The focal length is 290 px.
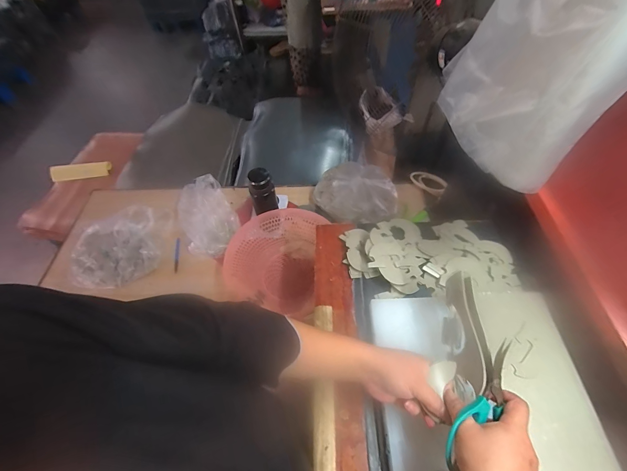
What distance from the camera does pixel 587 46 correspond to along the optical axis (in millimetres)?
287

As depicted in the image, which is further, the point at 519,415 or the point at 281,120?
the point at 281,120

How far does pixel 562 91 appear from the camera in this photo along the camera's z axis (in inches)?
12.35

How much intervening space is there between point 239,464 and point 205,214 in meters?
0.78

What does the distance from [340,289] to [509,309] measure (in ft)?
0.93

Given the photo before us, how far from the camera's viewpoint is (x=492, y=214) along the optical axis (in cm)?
67.7

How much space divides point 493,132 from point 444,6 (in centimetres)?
116.0

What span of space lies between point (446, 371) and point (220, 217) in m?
0.76

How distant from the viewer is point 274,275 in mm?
898

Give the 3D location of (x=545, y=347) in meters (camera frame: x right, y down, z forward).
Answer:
(0.349, 0.168, 0.444)

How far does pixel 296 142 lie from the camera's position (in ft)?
5.15

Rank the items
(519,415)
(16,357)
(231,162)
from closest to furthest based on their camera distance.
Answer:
(16,357) → (519,415) → (231,162)

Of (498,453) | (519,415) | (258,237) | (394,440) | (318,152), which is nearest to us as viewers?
(498,453)

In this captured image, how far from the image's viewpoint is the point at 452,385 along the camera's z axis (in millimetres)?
379

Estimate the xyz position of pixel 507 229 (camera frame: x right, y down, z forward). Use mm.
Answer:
(434, -14, 661)

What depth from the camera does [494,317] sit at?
47.2 cm

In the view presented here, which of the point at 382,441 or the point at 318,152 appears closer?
the point at 382,441

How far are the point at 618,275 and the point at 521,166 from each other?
0.23 metres

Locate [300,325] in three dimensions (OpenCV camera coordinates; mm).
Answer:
(-17, 122, 401)

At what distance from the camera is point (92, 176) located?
212.8cm

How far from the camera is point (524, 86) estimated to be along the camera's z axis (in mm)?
353

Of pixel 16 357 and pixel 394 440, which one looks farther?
pixel 394 440

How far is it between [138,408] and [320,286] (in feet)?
1.28
